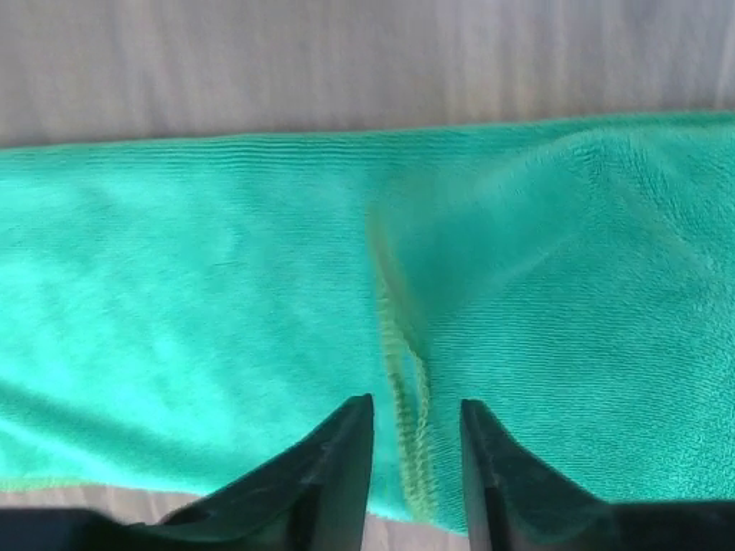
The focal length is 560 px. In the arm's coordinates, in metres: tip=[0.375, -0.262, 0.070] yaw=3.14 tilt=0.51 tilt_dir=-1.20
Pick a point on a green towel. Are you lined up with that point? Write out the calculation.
Green towel: pixel (613, 277)
Going straight down, the gripper lands at: (444, 345)
Offset right in the image ~ 0.051 m
Offset up in the image ~ 0.026 m
Image right, in the arm's axes = (cos(yaw), sin(yaw)) = (cos(3.14), sin(3.14)) = (-1.000, 0.002)
Image up, in the arm's axes = (-sin(yaw), cos(yaw)) = (-0.002, -1.000)
Move = offset right * image right + offset up * image up = 0.051 * (-1.000, 0.002) + 0.026 * (-0.002, -1.000) = (-0.051, -0.026) m
New position = tip + move = (0.375, -0.262) + (-0.051, -0.026) = (0.324, -0.288) m
Distance to move = sqrt((-0.051)**2 + (-0.026)**2) = 0.057 m
Lined up (within 0.02 m)? 0.057 >= 0.02, so no
